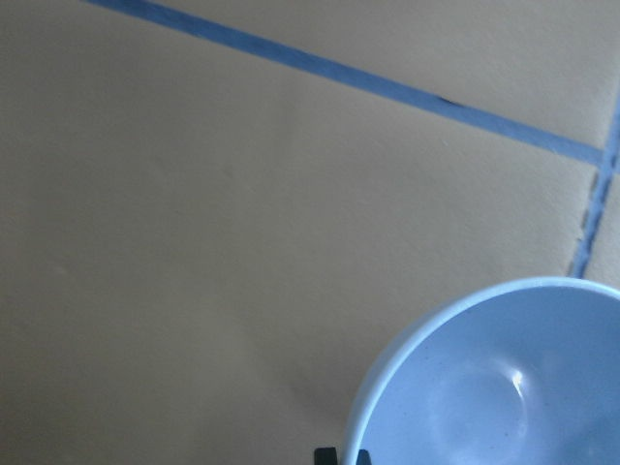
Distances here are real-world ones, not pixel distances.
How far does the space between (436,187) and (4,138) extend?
0.708 feet

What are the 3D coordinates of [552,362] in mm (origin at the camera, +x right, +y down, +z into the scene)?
(103, 54, 191)

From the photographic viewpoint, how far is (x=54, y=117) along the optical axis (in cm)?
21.7

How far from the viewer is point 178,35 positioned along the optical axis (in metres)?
0.225

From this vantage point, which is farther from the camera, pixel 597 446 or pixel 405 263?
pixel 405 263

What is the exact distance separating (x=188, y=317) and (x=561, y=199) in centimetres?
21.0

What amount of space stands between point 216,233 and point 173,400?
0.085m

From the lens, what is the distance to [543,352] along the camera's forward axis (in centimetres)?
19.0

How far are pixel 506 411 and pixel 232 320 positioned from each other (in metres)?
0.133

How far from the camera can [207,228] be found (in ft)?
0.743

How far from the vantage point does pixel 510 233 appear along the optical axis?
0.244 metres

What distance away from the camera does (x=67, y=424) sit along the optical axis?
217 mm

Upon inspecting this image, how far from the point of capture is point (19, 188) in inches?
8.47

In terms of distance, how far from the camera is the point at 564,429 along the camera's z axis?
19.4cm

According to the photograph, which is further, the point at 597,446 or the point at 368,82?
the point at 368,82

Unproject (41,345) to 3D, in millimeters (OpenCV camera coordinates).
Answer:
(-130, 53, 216)

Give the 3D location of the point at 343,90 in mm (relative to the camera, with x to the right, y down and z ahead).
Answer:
(17, -75, 234)

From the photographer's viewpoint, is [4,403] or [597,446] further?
[4,403]

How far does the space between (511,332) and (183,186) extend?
16.6cm

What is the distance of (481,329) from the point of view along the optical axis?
18.9cm

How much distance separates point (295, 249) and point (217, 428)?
98 mm
